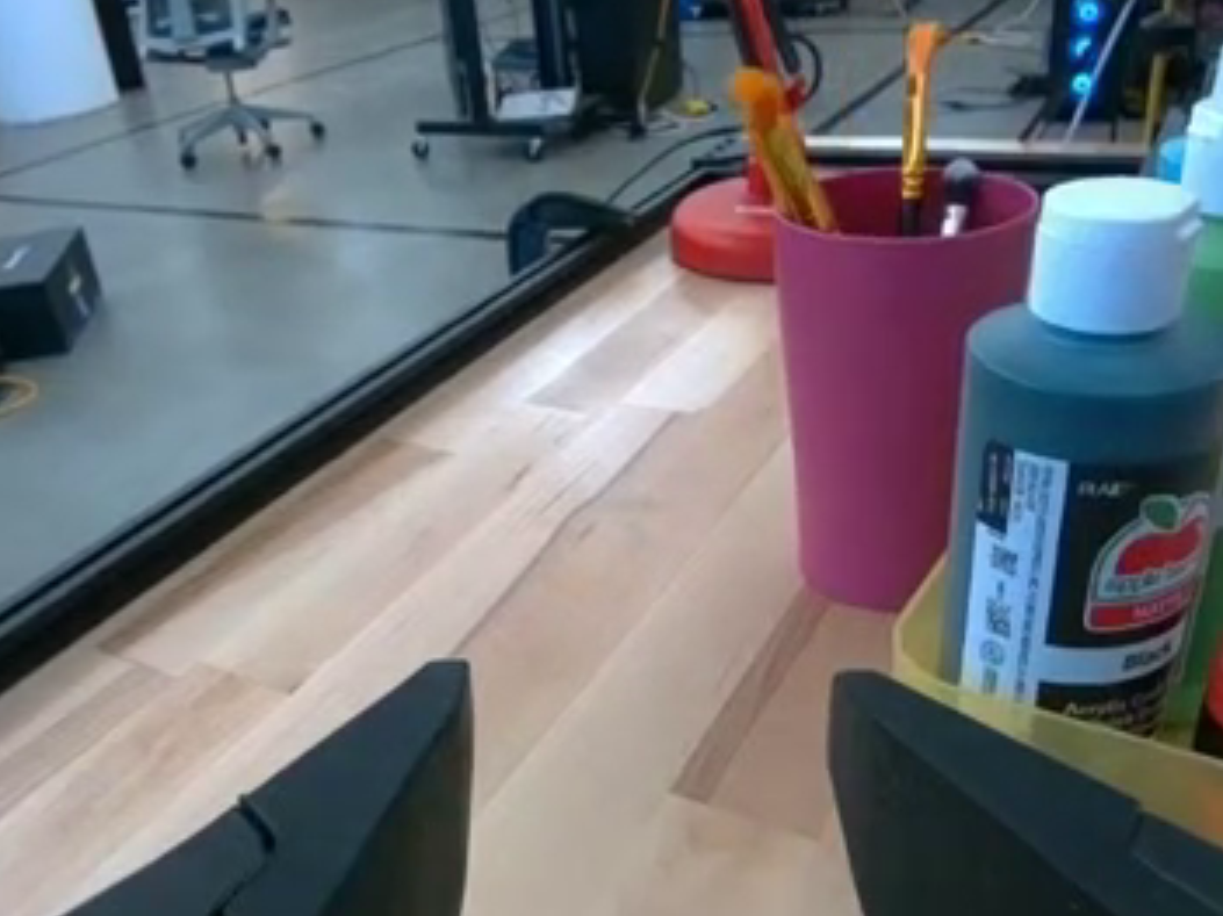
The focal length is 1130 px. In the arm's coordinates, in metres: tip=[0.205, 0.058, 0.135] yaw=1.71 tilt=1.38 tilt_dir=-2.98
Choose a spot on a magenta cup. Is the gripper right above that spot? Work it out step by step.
Magenta cup: at (907, 384)
Spot straight below the gripper: below the image
Error right in the image ≈ 0.085 m
Error up in the image ≈ 0.214 m
Image right, in the arm's axes = (cos(yaw), sin(yaw)) = (cos(1.71), sin(1.71)) = (-0.139, 0.990)
Image up, in the arm's axes = (-sin(yaw), cos(yaw)) = (-0.990, -0.139)
Move = error right × image right + error up × image up = 0.085 × (-0.139, 0.990) + 0.214 × (-0.990, -0.139) = (-0.224, 0.054) m
New position = tip + move = (0.205, 0.058) + (-0.224, 0.054) = (-0.019, 0.112) m
Length of the move = √((-0.224)² + 0.054²) = 0.230 m
Lined up (within 0.02 m)? 0.230 ≥ 0.02, so no
